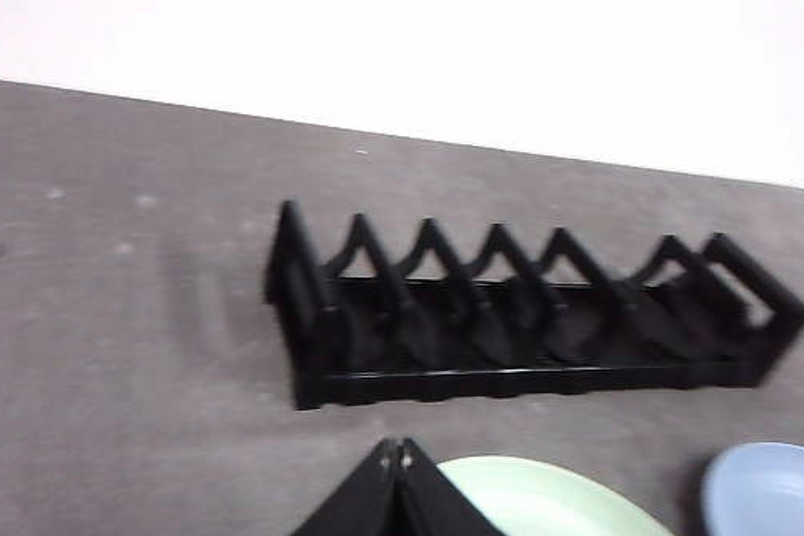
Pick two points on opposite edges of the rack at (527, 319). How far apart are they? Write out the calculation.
Actual size ≈ 40.7 cm
Edge pixels: (268, 304), (793, 342)
Size in the image = √((793 - 268)² + (342 - 304)²) = 526 px
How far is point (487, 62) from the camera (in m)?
0.804
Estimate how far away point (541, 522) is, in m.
0.404
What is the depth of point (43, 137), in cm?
60.7
